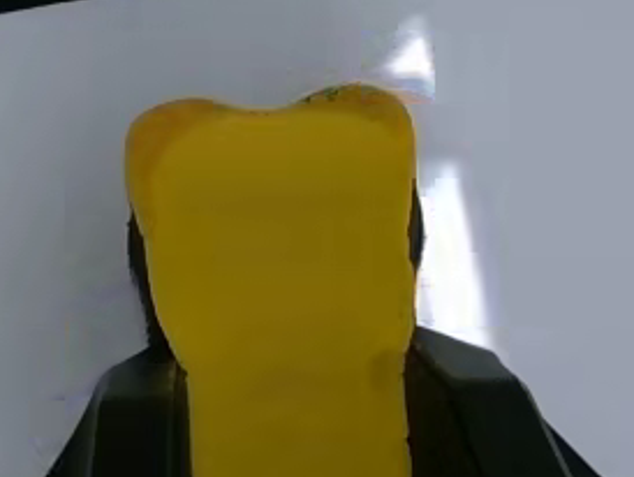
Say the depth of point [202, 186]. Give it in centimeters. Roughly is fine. Somewhere near 9 cm.
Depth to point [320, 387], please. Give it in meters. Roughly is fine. 0.09 m or so.
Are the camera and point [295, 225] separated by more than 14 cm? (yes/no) No
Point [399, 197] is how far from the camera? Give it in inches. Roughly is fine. I'd say 4 in.
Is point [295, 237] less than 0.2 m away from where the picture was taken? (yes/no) Yes
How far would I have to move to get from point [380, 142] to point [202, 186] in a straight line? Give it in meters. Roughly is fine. approx 0.02 m
